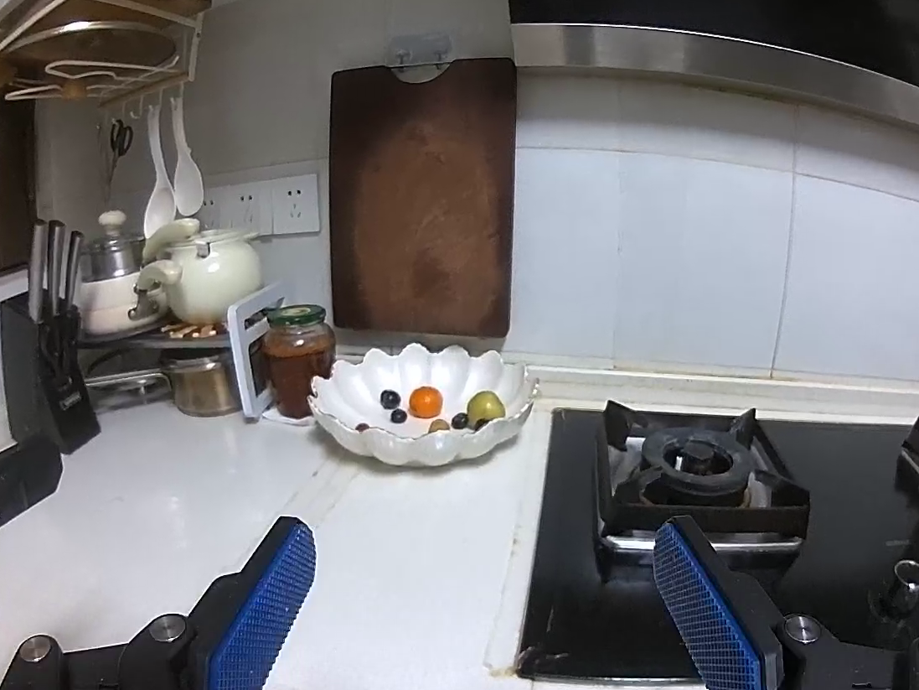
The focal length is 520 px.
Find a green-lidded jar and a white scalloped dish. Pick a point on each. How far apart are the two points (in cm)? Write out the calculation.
Green-lidded jar: at (297, 347), depth ≈ 64.8 cm
White scalloped dish: at (343, 400), depth ≈ 67.3 cm
Gap in the image plane ≈ 9.0 cm
Depth gap = 67.3 - 64.8 = 2.5 cm
Total distance = √(gap in the image plane² + depth gap²) = √(9.0² + 2.5²) = 9.3 cm
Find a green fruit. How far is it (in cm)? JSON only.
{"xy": [483, 403], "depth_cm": 62.7}
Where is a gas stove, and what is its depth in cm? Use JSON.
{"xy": [888, 532], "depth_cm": 40.0}
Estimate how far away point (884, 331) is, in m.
0.637
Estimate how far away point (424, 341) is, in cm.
77.9
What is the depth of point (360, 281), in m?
0.732
